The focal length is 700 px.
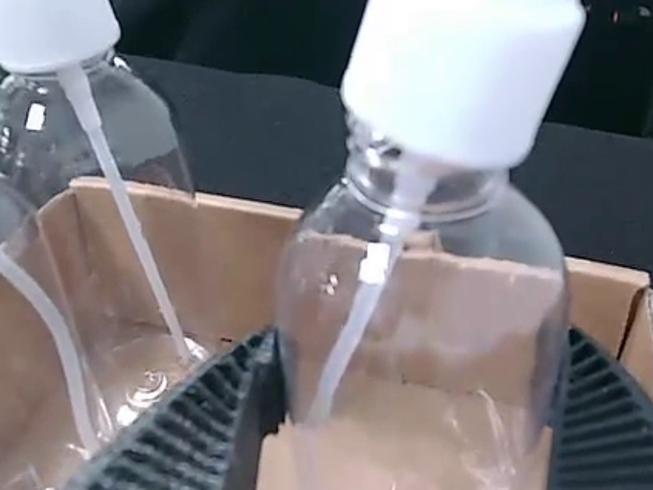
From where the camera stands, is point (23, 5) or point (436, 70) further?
point (23, 5)

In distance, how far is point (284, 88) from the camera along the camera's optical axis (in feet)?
1.027

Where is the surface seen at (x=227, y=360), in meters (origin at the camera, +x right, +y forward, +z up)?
(-0.016, 0.115, -0.019)

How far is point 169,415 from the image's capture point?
10.3cm

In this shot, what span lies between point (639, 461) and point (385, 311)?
38mm

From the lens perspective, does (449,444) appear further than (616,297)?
No

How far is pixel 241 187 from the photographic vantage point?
263 millimetres

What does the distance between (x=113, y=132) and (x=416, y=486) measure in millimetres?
87

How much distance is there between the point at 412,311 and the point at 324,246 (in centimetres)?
1.6

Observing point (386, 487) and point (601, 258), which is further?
point (601, 258)

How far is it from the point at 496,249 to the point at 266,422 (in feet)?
0.158

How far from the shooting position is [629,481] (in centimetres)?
8.7

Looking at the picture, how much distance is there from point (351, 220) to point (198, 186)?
17.6 cm

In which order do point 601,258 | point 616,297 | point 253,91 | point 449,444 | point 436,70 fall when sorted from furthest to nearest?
1. point 253,91
2. point 601,258
3. point 616,297
4. point 449,444
5. point 436,70

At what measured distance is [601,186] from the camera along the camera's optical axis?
0.261m

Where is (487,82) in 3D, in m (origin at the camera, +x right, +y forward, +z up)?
(0.019, 0.083, 0.020)

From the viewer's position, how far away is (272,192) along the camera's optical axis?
0.858ft

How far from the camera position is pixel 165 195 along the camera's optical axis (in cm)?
15.3

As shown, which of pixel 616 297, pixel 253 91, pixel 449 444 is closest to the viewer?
pixel 449 444

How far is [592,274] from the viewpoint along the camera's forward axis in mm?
153

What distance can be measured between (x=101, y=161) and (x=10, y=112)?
1.8cm

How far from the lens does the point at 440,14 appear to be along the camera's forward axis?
0.080 metres

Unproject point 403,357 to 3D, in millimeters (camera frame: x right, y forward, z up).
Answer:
(11, 103, -17)
